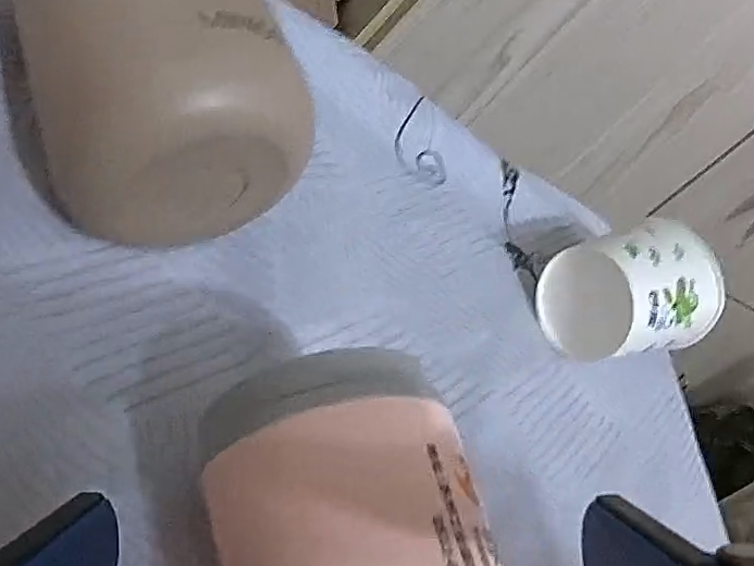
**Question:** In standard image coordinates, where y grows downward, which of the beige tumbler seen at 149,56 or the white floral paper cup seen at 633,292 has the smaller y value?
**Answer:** the beige tumbler

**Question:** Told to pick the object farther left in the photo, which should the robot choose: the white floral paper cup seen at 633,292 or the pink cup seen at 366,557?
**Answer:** the pink cup

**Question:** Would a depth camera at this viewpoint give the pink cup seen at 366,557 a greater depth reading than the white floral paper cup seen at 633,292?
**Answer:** no

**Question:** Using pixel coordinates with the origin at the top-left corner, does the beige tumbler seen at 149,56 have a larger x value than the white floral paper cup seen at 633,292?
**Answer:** no

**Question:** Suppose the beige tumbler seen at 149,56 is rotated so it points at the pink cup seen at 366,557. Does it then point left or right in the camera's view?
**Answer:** right

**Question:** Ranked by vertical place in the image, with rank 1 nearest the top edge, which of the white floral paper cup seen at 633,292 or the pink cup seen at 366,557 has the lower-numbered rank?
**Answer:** the white floral paper cup

